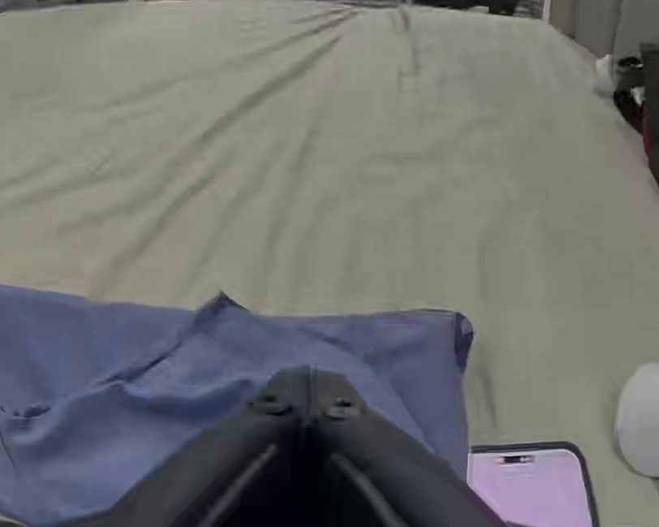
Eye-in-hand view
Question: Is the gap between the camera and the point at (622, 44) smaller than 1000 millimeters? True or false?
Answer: True

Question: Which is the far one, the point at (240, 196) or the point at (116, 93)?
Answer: The point at (116, 93)

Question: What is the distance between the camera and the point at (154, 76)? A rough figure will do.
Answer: 573 millimeters

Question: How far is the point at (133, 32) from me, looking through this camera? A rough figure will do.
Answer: 733 millimeters

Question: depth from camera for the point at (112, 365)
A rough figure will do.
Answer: 246 millimeters

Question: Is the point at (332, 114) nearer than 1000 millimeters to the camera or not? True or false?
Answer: True

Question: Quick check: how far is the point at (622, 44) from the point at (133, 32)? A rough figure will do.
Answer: 899 millimeters

